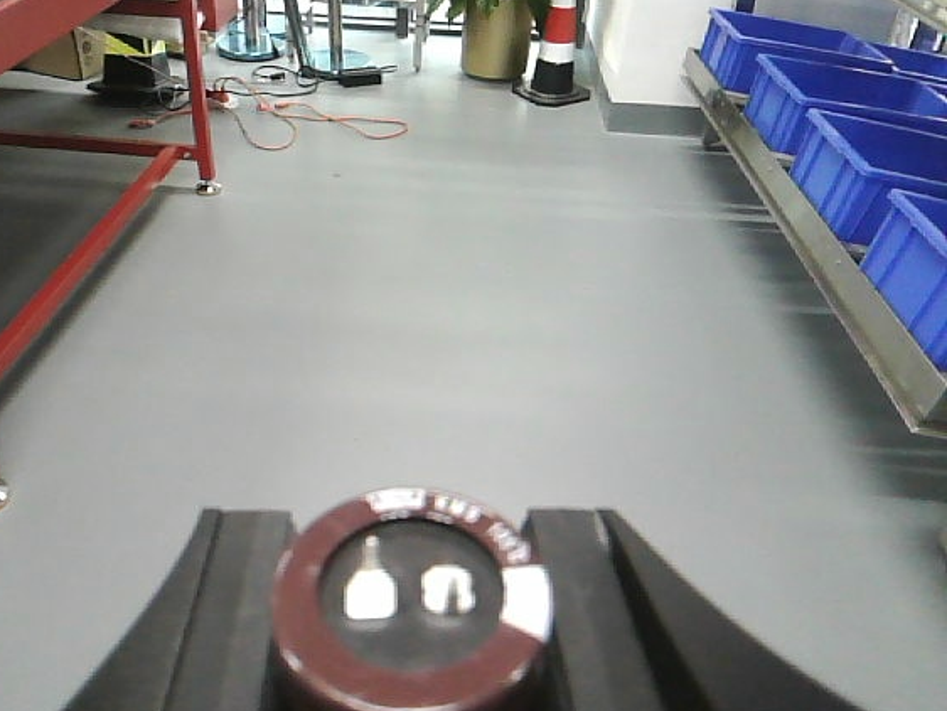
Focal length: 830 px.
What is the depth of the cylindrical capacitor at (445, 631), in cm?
9.7
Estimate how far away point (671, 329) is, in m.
2.057
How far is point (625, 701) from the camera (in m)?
0.092
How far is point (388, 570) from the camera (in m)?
0.101
